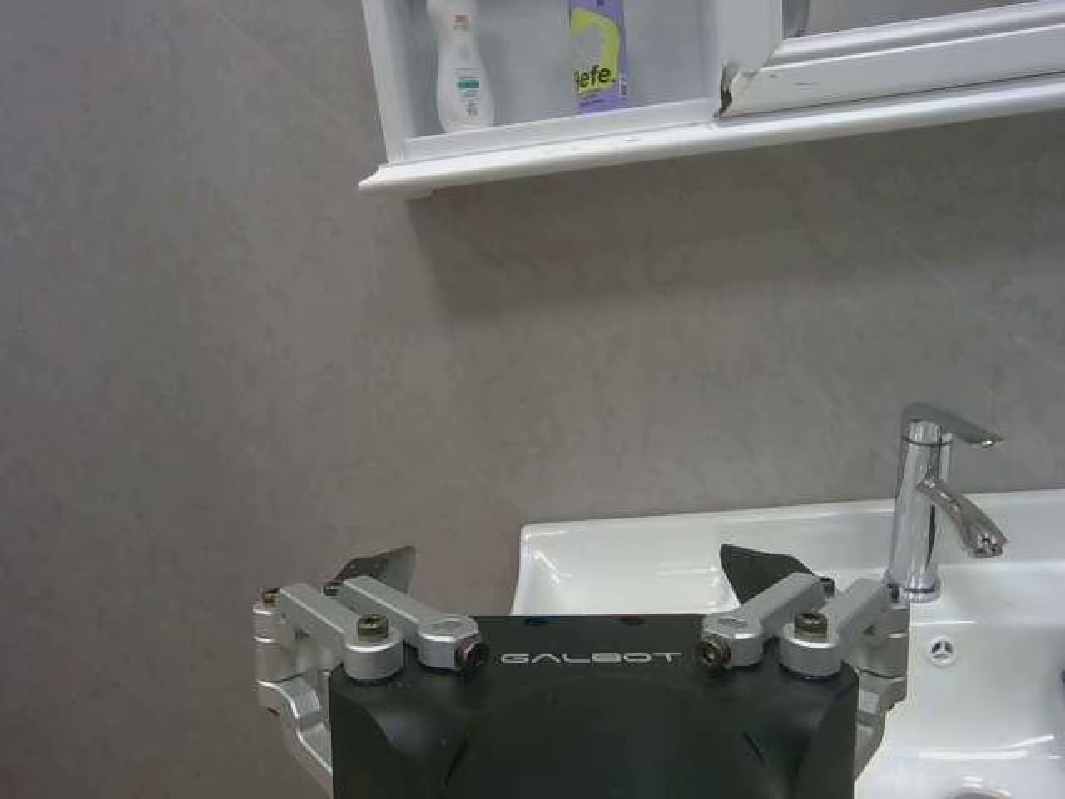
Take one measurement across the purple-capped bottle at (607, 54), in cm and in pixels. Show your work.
True size: about 4.2 cm
Edges: (575, 57), (626, 53)
Size in pixels = sqrt((626 - 575)^2 + (57 - 53)^2) = 51 px
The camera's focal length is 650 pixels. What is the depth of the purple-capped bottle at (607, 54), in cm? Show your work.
Distance = focal length * true size / size in pixels = 650 * 4.2 / 51 = 53.5 cm
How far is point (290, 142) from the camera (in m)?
0.655
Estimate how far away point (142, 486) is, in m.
0.780
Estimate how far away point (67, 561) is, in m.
0.820
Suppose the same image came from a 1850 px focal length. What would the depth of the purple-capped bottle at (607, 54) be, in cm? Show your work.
Distance = focal length * true size / size in pixels = 1850 * 4.2 / 51 = 152.4 cm
